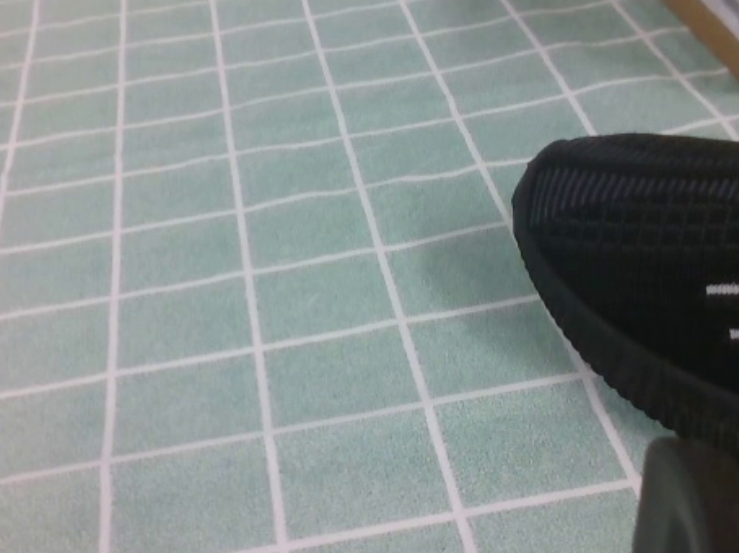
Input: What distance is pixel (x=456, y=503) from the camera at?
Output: Roughly 0.26 meters.
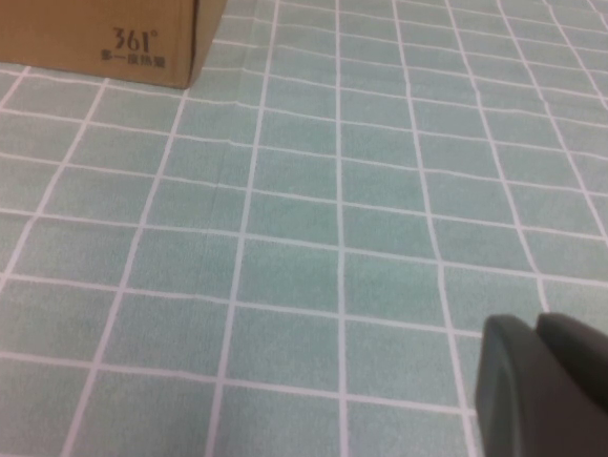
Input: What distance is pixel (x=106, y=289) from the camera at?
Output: Roughly 0.27 meters.
